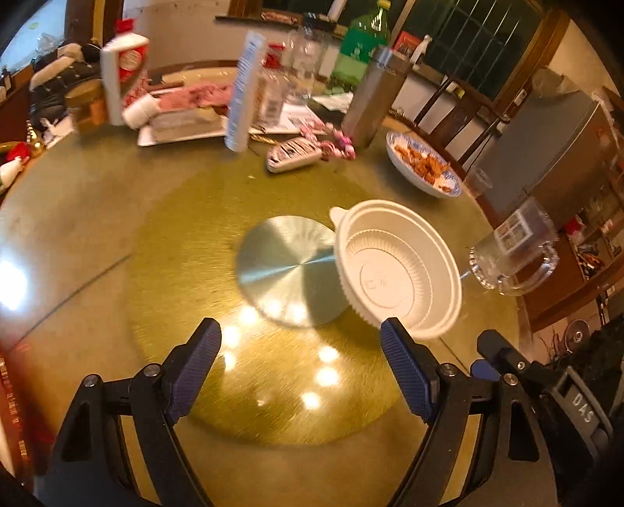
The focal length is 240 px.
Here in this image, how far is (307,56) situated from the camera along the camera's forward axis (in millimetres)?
334

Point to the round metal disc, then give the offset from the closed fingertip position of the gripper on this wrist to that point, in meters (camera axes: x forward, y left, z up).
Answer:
[289, 269], offset (0.094, 0.010, 0.022)

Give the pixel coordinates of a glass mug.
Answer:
(515,254)

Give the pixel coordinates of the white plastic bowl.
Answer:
[398,269]

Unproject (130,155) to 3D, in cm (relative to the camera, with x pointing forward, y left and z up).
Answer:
(26.7, 25.1, 14.9)

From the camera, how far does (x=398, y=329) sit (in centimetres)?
9.8

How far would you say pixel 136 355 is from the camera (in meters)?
0.164

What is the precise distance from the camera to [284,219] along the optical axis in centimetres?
25.1

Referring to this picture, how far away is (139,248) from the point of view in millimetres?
195

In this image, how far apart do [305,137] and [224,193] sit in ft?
0.556

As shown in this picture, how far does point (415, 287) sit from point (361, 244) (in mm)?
80

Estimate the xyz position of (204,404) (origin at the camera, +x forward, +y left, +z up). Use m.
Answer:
(0.149, 0.074, -0.115)

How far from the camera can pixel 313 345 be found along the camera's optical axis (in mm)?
198

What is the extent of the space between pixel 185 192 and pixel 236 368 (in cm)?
19.2

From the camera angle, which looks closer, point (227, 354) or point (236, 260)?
point (227, 354)

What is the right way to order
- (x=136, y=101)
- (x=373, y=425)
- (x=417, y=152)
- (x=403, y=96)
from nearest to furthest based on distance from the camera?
(x=373, y=425) < (x=136, y=101) < (x=417, y=152) < (x=403, y=96)

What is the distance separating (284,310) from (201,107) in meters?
0.337

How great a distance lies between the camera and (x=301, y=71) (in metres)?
0.361

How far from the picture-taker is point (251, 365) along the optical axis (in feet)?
0.577

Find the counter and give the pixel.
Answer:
(59, 203)

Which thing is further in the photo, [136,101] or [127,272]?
[136,101]
